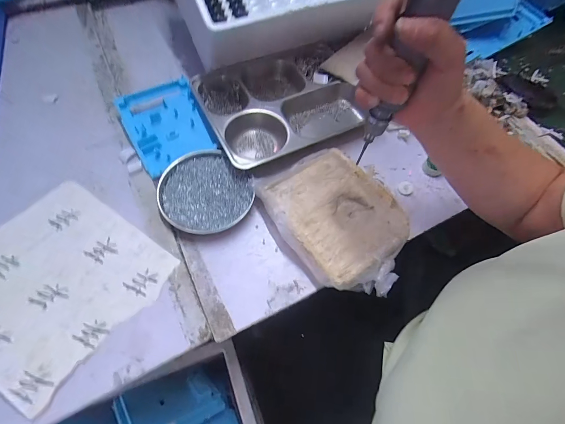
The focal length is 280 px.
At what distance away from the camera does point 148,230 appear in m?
0.396

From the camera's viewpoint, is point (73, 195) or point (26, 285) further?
point (73, 195)

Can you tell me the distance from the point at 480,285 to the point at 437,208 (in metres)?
0.210

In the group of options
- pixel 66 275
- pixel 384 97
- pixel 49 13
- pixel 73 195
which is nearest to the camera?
pixel 384 97

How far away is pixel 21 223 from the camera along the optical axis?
1.257 ft

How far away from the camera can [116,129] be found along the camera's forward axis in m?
0.470

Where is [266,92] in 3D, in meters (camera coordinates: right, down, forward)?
(-0.031, -0.224, 0.529)

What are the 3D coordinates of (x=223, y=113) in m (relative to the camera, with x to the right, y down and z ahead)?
(-0.100, -0.167, 0.481)

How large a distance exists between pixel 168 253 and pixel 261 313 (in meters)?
0.148

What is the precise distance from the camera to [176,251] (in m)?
0.385

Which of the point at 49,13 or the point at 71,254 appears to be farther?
the point at 49,13

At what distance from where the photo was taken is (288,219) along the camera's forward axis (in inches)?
15.53

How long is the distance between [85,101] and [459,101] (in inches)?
22.70

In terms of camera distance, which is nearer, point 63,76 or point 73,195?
point 73,195

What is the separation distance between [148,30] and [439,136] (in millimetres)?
606

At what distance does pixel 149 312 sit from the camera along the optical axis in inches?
13.75

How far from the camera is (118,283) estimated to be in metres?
0.359

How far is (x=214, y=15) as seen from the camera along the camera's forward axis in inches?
16.72

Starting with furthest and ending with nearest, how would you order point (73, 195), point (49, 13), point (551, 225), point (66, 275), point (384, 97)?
point (49, 13) → point (73, 195) → point (66, 275) → point (551, 225) → point (384, 97)

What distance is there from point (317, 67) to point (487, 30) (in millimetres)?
408

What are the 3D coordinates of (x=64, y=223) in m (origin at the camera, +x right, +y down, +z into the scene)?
(-0.299, 0.015, 0.388)

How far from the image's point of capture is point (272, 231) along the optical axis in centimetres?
40.9

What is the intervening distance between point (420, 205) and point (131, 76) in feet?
1.882
